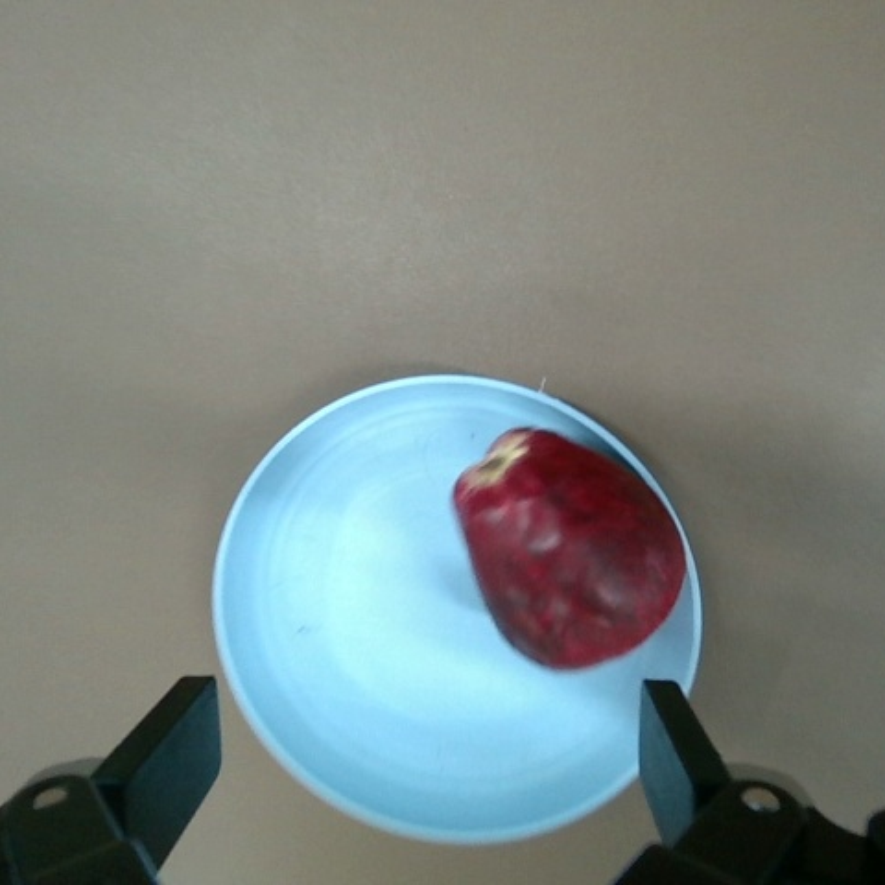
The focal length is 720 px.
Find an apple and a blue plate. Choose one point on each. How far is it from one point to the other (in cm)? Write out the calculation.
Apple: at (576, 552), depth ≈ 21.4 cm
Blue plate: at (371, 672), depth ≈ 31.8 cm
Difference across the image ≈ 10.3 cm
Depth difference = 31.8 − 21.4 = 10.4 cm
Total distance = √(difference across the image² + depth difference²) = √(10.3² + 10.4²) = 14.6 cm
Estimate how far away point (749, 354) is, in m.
0.28
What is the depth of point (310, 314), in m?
0.30
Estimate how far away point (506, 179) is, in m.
0.28
